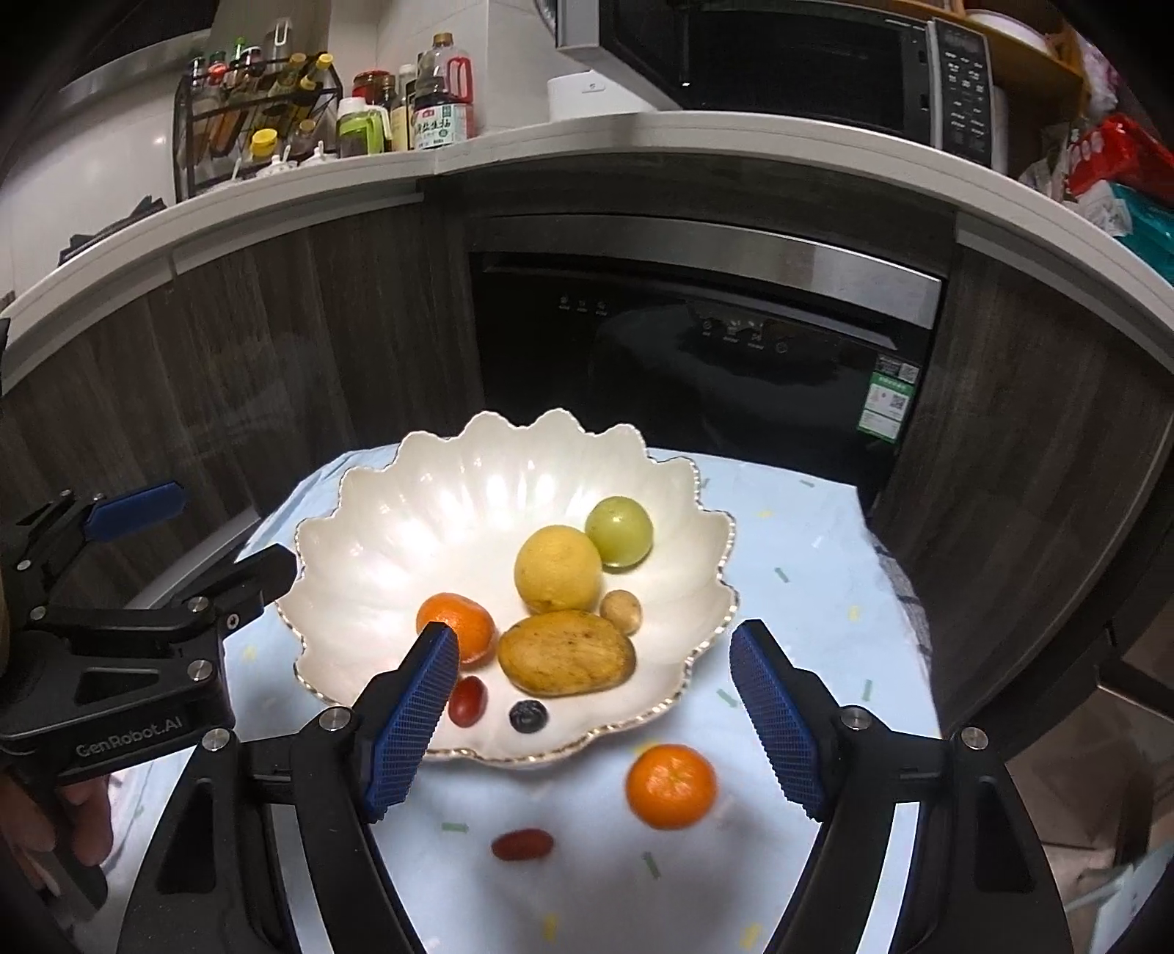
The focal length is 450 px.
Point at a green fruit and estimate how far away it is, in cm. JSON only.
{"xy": [618, 533], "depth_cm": 29.6}
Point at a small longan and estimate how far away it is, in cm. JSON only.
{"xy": [622, 611], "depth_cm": 26.5}
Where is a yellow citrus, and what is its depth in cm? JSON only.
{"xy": [558, 569], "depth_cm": 25.8}
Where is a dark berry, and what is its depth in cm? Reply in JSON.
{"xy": [529, 716], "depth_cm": 21.7}
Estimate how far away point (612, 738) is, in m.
0.228
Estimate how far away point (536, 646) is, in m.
0.231
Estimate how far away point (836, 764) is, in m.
0.063
